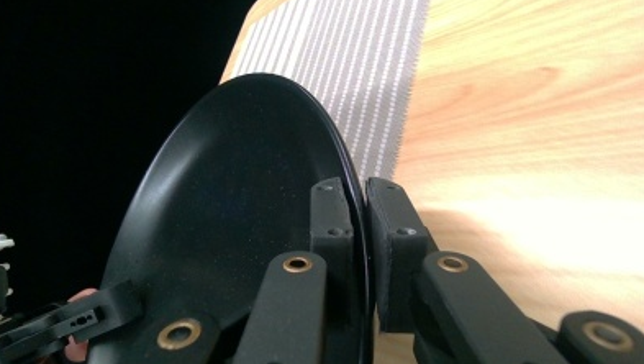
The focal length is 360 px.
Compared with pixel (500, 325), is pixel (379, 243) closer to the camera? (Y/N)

N

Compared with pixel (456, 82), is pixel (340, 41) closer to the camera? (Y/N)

N

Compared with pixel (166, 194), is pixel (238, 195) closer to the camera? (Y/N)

Y

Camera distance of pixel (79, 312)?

19.9 cm

